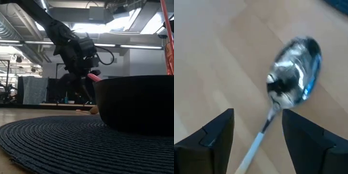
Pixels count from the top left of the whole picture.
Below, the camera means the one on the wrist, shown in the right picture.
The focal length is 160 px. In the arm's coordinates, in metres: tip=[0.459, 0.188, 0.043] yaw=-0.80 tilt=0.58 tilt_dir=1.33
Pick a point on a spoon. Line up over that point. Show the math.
Spoon: pixel (294, 72)
Spot straight below the gripper: (270, 114)
Gap right in the picture ≈ 0.024 m
Gap up in the picture ≈ 0.033 m
Picture right, in the arm's axes = (cos(yaw), sin(yaw)) = (cos(-0.80), sin(-0.80)) = (0.697, -0.717)
Picture up, in the arm's axes = (-sin(yaw), cos(yaw)) = (0.717, 0.697)
Move = gap right * picture right + gap up * picture up = 0.024 * (0.697, -0.717) + 0.033 * (0.717, 0.697) = (0.040, 0.006) m
Target = tip + move = (0.459, 0.188) + (0.040, 0.006) = (0.499, 0.194) m
Distance to move = sqrt(0.040^2 + 0.006^2) = 0.040 m
Lined up to begin with (within 0.02 m)? 0.040 >= 0.02, so no
